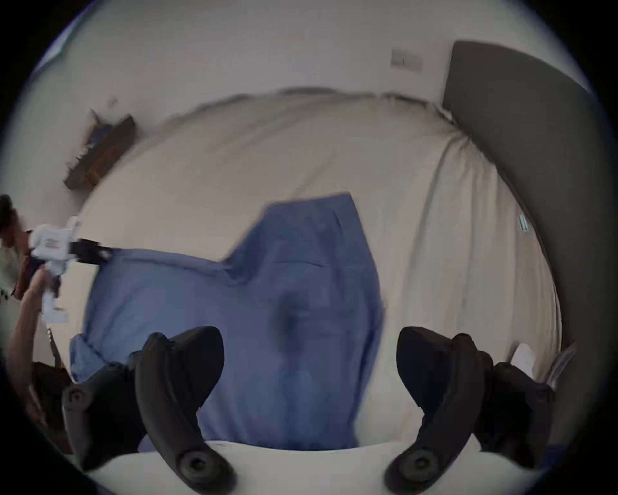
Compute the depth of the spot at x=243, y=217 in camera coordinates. Its depth is about 29.6 cm.
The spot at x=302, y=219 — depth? About 28.3 cm.
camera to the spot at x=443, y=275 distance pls That's 22.1 cm.
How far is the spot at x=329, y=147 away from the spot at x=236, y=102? Estimated: 77.9 cm.
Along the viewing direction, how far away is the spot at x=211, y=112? 69.3 cm or so.
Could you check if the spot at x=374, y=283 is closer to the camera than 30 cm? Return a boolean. true
